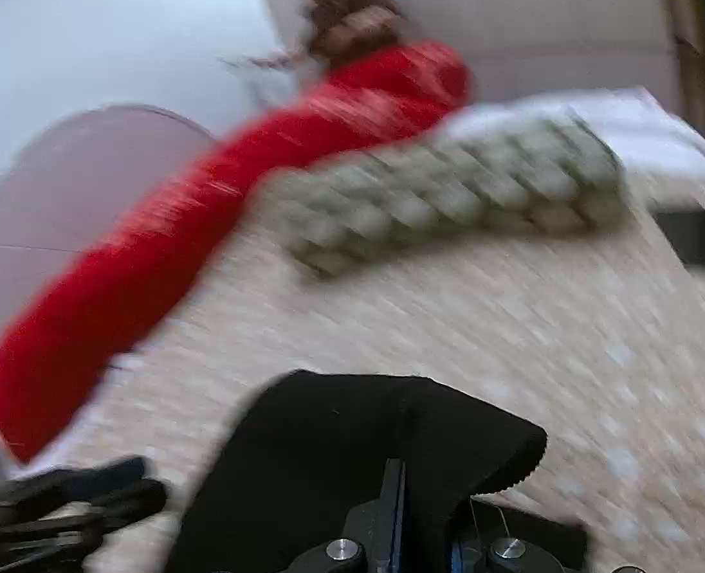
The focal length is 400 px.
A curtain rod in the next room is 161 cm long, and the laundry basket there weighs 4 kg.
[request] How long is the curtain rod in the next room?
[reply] The curtain rod is 161 cm long.
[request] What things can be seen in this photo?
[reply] A long red roll, a grey-green patterned roll, a black cloth, a speckled beige surface, some white fabric and parts of a black gripper are in view.
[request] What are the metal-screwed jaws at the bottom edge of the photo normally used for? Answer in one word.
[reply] Gripping
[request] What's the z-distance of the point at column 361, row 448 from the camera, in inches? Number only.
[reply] 5.5
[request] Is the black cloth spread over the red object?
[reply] No, it isn't.
